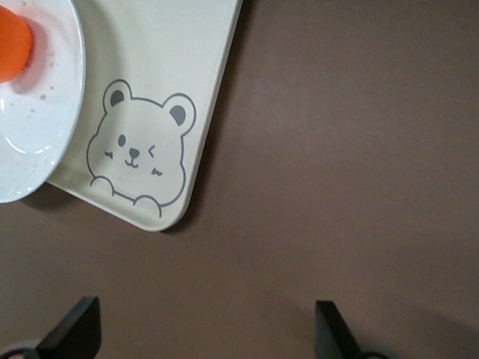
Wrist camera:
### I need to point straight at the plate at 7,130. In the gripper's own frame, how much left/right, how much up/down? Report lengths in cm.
22.9 left / 8.1 up

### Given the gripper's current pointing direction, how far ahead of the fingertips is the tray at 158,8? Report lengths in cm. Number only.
16.5

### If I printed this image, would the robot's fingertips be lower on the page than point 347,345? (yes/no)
No

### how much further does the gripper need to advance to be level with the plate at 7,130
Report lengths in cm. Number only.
23.4

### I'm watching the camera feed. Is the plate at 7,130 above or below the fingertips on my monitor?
Above

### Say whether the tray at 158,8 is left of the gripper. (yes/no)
Yes

